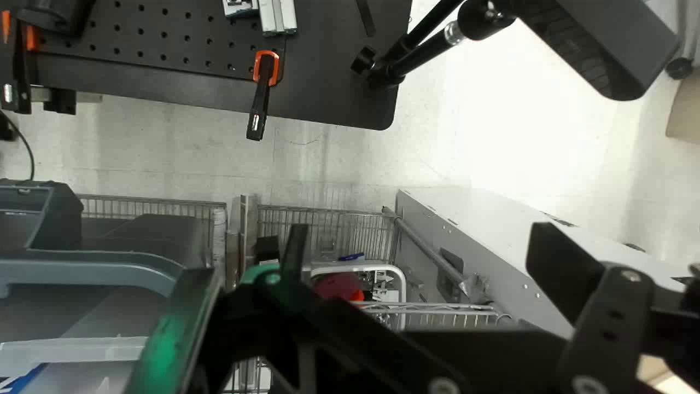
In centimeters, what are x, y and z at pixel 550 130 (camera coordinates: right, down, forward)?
(71.5, -23.7, 142.4)

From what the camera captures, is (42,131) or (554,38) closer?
(554,38)

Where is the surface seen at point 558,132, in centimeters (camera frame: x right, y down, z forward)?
(74.6, -23.3, 143.1)

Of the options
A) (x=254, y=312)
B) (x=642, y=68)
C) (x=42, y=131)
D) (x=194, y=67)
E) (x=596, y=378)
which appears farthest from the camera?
(x=42, y=131)

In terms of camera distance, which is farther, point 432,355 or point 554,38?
point 554,38

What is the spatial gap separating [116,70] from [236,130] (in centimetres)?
79.1

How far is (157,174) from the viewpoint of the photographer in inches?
49.57

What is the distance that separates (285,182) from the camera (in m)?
1.322

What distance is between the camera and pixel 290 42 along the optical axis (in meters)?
0.498

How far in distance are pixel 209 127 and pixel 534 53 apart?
109.7cm

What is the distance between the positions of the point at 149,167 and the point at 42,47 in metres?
0.841

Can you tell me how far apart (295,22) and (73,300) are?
383mm

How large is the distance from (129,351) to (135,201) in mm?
1072

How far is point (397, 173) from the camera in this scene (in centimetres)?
137.3

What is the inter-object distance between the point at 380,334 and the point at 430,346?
0.037 feet

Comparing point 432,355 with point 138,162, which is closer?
point 432,355

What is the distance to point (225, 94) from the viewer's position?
504 millimetres

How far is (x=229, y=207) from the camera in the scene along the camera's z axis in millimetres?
1270

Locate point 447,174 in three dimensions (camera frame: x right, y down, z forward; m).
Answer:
(0.341, -0.079, 1.400)

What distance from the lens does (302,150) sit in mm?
1308

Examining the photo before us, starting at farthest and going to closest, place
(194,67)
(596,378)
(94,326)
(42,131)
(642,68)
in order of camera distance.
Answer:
(42,131) > (194,67) > (94,326) > (642,68) > (596,378)

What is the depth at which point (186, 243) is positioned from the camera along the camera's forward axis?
455 millimetres

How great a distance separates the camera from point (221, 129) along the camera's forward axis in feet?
4.130
